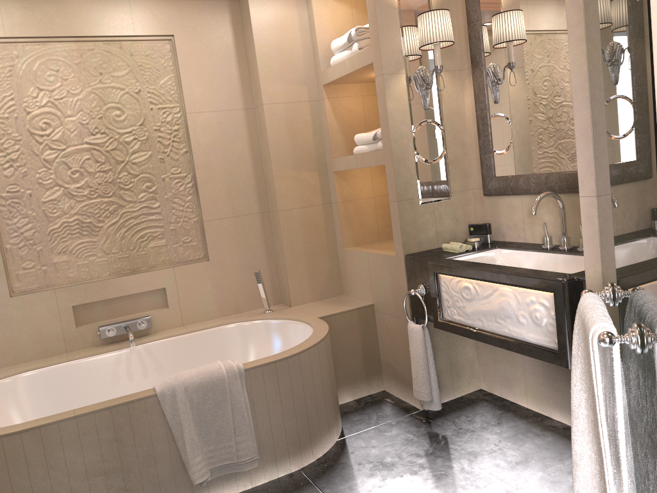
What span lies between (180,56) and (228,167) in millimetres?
687

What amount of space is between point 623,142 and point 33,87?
2.82 meters

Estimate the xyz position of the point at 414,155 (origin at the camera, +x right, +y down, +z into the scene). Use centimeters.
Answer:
(45, -47, 296)

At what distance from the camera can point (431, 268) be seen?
2.68 m

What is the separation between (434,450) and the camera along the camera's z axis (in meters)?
2.63

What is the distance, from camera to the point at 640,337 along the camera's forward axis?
1.07 meters

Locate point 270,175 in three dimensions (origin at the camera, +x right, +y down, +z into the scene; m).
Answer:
(-0.35, -0.43, 3.47)

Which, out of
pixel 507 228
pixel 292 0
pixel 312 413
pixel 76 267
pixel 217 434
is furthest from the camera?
pixel 292 0

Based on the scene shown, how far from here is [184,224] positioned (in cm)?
339

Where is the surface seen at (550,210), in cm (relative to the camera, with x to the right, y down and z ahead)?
(105, -17, 268)

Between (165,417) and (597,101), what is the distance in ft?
6.41

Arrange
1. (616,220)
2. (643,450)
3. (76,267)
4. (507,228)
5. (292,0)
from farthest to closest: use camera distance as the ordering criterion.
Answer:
(292,0) > (76,267) > (507,228) > (616,220) > (643,450)

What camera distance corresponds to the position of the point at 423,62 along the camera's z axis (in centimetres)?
295

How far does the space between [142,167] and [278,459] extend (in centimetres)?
179

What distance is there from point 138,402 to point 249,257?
4.64 ft

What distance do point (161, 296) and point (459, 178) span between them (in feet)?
6.06

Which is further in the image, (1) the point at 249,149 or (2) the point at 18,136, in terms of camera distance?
(1) the point at 249,149

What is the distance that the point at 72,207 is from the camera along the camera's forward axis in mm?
3119

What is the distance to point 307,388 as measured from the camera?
2.65 m

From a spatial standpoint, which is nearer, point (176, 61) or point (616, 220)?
point (616, 220)

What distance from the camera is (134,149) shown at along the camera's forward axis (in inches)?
128

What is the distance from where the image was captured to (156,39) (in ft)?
10.7

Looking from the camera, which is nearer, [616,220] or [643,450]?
[643,450]
